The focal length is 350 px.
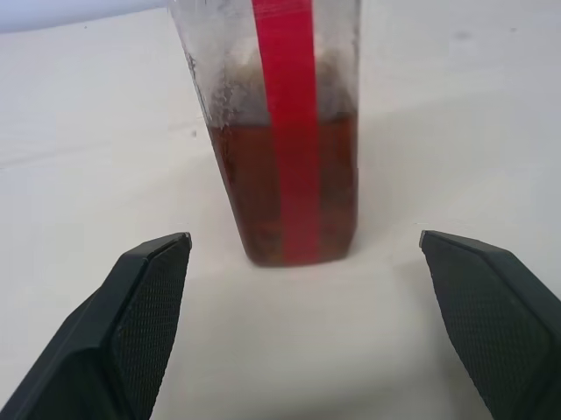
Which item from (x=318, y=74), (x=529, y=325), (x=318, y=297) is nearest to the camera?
(x=529, y=325)

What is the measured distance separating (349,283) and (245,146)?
5.6 cm

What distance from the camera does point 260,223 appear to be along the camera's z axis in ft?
0.363

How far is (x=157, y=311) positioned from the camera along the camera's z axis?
75 mm

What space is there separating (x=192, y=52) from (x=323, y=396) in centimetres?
9.1

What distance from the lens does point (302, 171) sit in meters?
0.099

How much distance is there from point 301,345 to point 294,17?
8.4 cm

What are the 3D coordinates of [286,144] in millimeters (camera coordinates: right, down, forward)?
(1, -18, 94)

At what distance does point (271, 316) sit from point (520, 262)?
6.7 centimetres

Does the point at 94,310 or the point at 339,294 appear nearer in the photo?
the point at 94,310

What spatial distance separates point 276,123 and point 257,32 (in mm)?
22

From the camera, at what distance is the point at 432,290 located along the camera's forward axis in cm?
10.5

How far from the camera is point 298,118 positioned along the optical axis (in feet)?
0.295

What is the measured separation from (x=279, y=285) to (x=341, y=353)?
0.030 metres

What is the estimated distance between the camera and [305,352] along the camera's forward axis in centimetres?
9.9

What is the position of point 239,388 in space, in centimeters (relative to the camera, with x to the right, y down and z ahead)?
(-1.0, 4.4, 8.6)

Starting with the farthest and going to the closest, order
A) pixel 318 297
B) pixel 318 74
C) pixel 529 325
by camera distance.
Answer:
pixel 318 297 → pixel 318 74 → pixel 529 325

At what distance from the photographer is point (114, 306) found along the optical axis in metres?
0.062

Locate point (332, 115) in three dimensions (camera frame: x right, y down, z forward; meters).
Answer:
(0.013, -0.024, 0.090)

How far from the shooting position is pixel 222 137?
3.70 inches

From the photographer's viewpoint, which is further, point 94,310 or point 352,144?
point 352,144

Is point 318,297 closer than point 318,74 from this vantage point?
No

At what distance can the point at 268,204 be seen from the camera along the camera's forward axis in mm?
106
